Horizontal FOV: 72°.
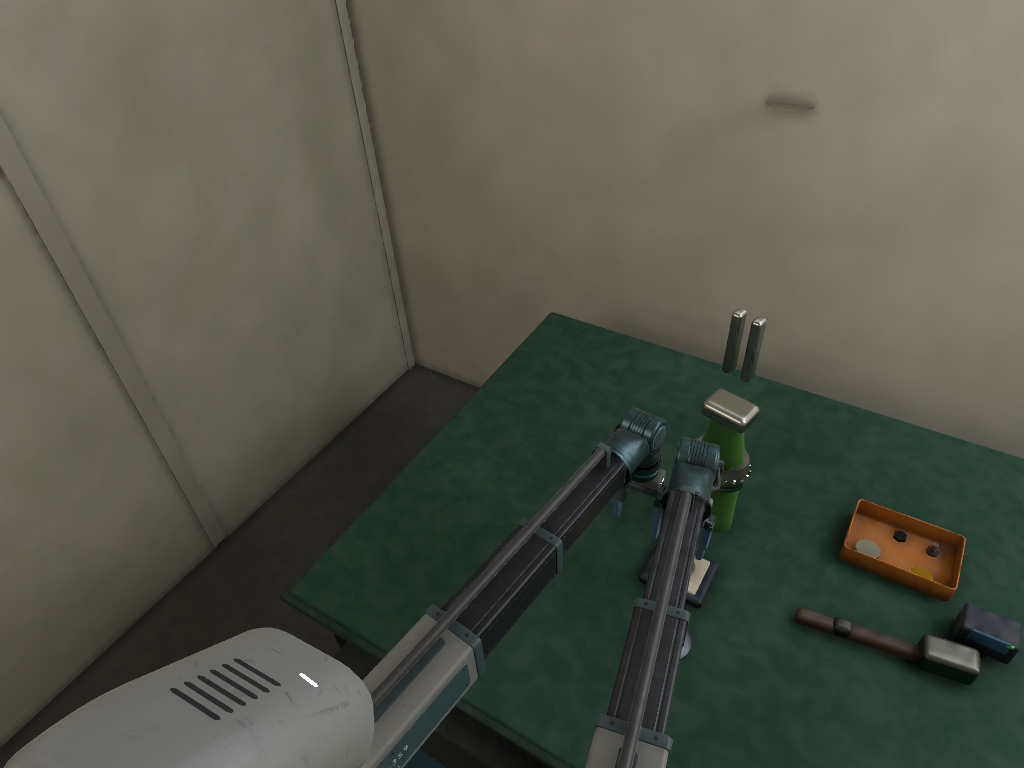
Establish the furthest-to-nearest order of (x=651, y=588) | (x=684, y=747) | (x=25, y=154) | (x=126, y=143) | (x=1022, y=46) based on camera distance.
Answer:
(x=126, y=143) > (x=25, y=154) > (x=1022, y=46) > (x=684, y=747) > (x=651, y=588)

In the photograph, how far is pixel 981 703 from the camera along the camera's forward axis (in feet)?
3.94

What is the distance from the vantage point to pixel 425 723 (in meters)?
0.88

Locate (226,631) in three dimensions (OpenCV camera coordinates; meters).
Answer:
(-0.903, 0.783, 2.246)

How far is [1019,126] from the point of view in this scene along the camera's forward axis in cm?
149.0

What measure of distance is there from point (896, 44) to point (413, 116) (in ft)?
4.68

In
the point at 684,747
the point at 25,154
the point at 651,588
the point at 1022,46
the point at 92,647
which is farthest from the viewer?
the point at 92,647

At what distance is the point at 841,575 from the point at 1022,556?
0.36 m

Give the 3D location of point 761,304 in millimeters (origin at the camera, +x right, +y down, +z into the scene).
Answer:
(727, -232, 2071)

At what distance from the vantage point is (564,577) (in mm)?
1429

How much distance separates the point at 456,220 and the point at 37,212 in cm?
127.7

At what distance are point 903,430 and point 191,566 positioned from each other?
7.250 ft

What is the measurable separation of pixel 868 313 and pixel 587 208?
2.809 feet

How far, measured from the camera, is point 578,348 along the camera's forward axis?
6.469ft

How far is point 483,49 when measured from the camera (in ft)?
6.76

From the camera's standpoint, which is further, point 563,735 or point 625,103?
point 625,103

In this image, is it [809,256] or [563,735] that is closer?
[563,735]

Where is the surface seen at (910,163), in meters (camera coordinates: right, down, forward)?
(0.921, -0.510, 1.641)

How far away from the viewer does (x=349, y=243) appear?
8.474ft

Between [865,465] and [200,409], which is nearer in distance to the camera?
[865,465]

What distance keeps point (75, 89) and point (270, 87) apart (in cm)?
57.1

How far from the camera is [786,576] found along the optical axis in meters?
1.40

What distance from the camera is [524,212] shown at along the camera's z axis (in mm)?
2340
